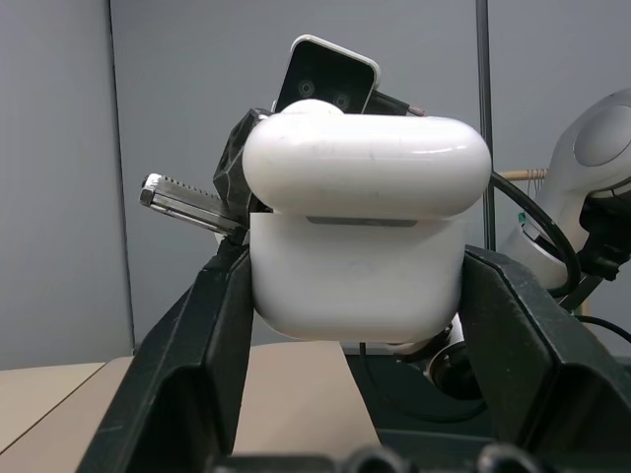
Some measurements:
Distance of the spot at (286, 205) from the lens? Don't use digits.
eighty millimetres

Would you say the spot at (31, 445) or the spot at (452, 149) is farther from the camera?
the spot at (31, 445)

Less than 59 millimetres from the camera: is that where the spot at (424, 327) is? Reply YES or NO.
NO

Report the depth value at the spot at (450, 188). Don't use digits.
seventy-five millimetres

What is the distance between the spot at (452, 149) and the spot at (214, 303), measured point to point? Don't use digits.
fifty-three millimetres

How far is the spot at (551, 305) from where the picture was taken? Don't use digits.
sixty-eight millimetres

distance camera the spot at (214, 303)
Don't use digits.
seventy-one millimetres

